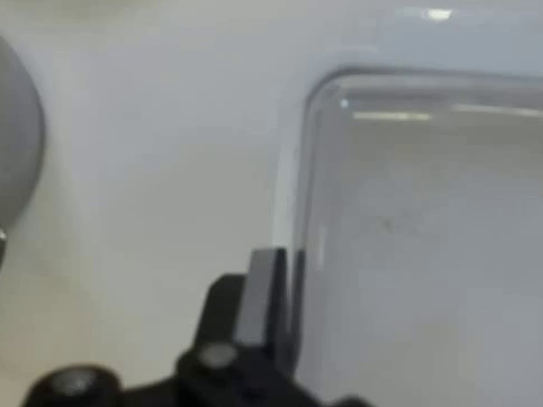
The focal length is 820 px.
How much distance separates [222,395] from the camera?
110 mm

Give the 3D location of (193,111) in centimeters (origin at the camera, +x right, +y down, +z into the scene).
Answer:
(-2.5, -3.0, 27.3)

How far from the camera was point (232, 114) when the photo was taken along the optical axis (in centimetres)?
27.1

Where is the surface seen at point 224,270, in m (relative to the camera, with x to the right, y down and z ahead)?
(-0.015, 0.022, 0.272)

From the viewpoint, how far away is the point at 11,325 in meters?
0.283

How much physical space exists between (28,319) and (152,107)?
0.082 meters

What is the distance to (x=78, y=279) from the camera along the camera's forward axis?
0.918 ft

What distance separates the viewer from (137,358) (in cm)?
27.7

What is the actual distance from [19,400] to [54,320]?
29 mm

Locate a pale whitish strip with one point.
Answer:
[503,39]

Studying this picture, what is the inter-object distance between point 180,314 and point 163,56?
85mm

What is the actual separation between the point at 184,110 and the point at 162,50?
2.1cm

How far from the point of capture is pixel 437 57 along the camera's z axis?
230mm

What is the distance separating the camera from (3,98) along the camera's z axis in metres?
0.247

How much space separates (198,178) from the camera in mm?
273
